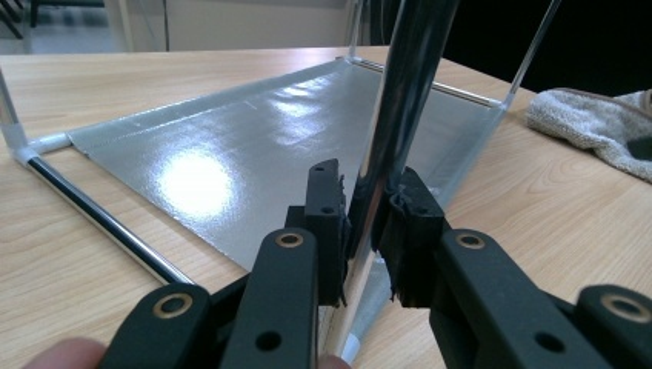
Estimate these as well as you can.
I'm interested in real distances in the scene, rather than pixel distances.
I want to know how far the spot at (219, 125) is from the spot at (488, 275). A rough figure will do. Don't use digits.
Thirty-one centimetres.
What's the camera's distance to the spot at (219, 125)? A rough figure will do. Don't use digits.
Thirty-three centimetres.
Assess if the spot at (125, 142) is at a larger distance from the camera than the spot at (395, 219). Return a boolean.
True
Does the gap between the lens and the spot at (532, 272) exceed 30 centimetres? Return a boolean.
False
How much distance separates the camera from the spot at (488, 275)? A rough figure will do. Don't use digits.
Six centimetres.
Which one's nearer, the spot at (105, 157) or the spot at (162, 232)?
The spot at (162, 232).
